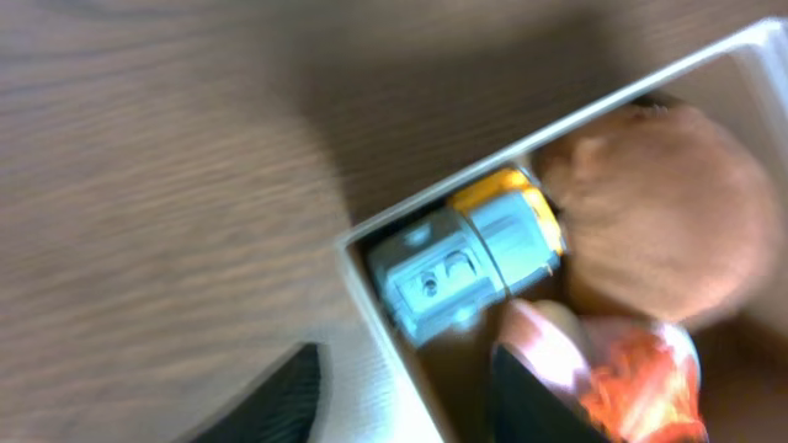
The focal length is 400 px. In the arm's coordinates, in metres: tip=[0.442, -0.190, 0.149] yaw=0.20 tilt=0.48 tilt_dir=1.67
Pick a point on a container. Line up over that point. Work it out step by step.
Container: at (729, 79)
Spot straight below the gripper: (383, 300)
Error right in the image: about 0.225 m
Error up in the image: about 0.133 m
Image right, in the arm's axes = (cos(yaw), sin(yaw)) = (cos(0.20), sin(0.20)) = (0.980, 0.199)
Image up, in the arm's axes = (-sin(yaw), cos(yaw)) = (-0.199, 0.980)
Move = error right * image right + error up * image up = 0.225 * (0.980, 0.199) + 0.133 * (-0.199, 0.980) = (0.194, 0.175) m
New position = tip + move = (0.442, -0.190) + (0.194, 0.175) = (0.636, -0.015) m
Length of the move = sqrt(0.194^2 + 0.175^2) = 0.261 m
Lined up already (within 0.02 m)? 0.261 >= 0.02, so no
